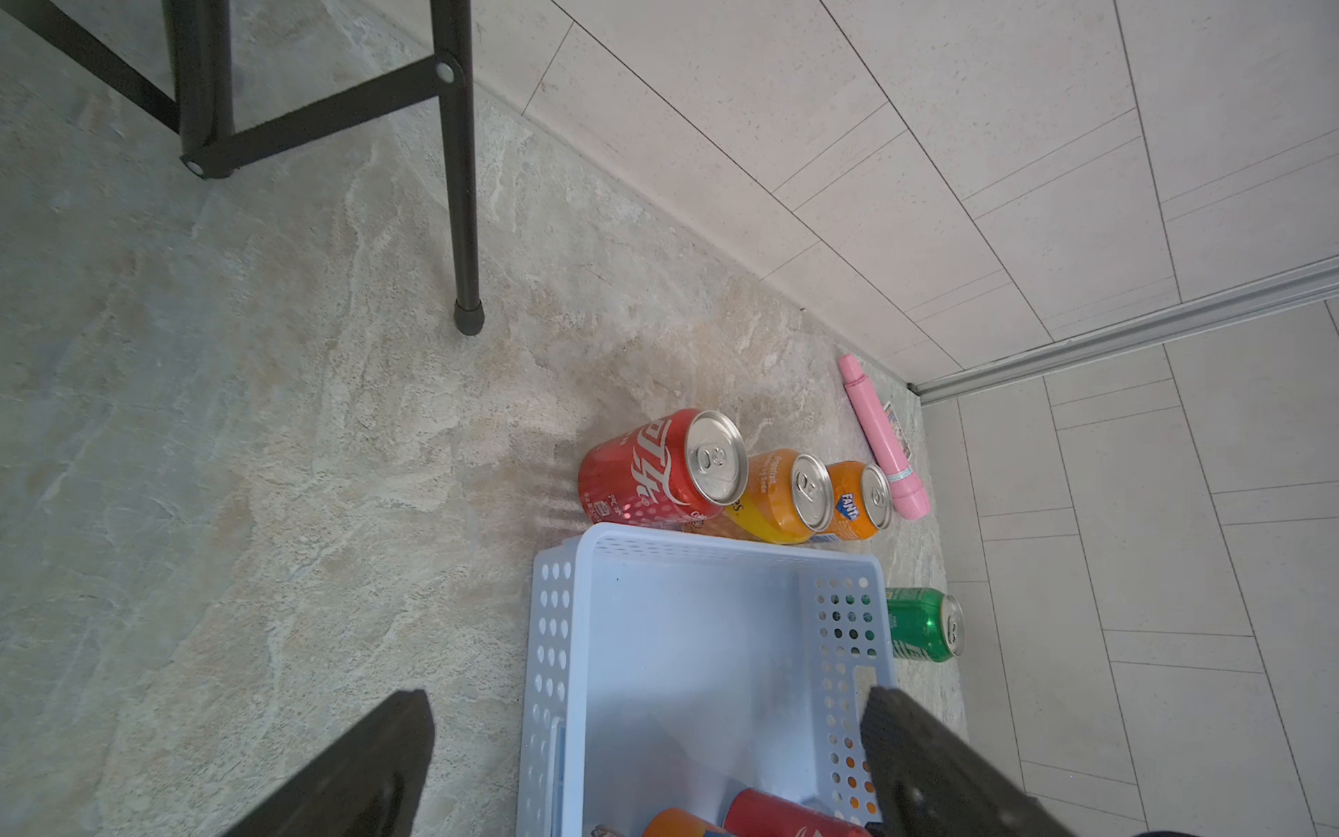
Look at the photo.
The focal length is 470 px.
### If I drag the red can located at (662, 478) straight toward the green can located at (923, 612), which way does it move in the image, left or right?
Right.

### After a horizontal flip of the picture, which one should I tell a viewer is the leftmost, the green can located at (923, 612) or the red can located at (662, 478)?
The green can.

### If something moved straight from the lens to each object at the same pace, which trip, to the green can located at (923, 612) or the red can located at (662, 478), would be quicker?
The red can.

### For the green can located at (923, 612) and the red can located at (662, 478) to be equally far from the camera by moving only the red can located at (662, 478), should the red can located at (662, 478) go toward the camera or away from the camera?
Away from the camera.

